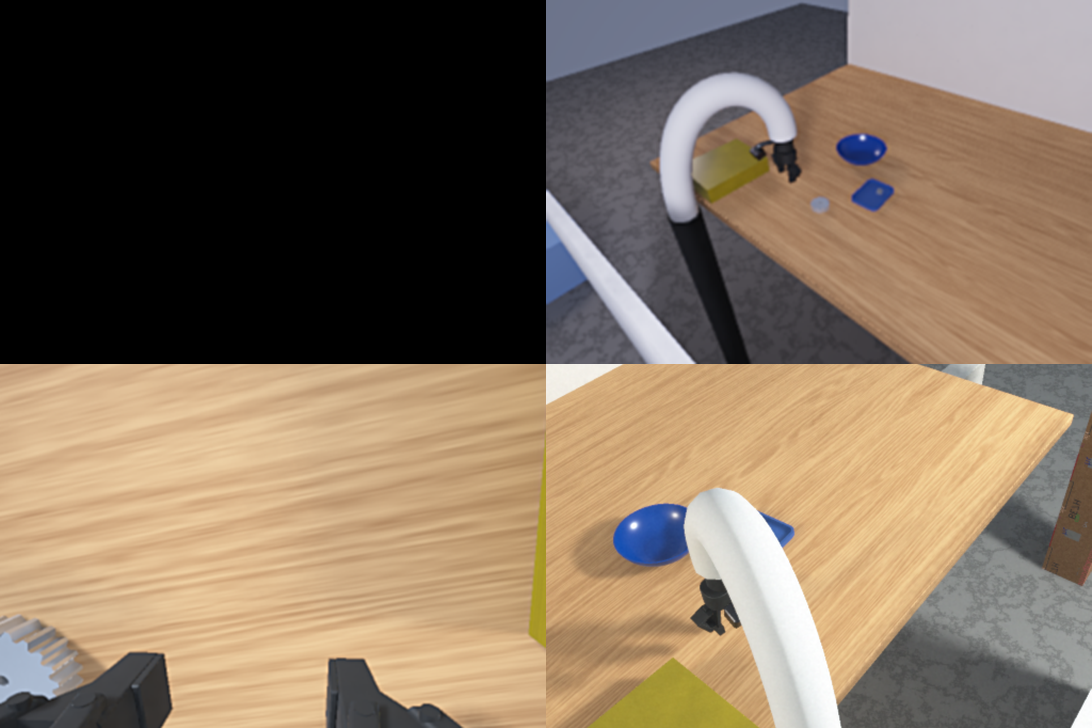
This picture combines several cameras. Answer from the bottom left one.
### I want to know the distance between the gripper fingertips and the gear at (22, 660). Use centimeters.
12 centimeters.

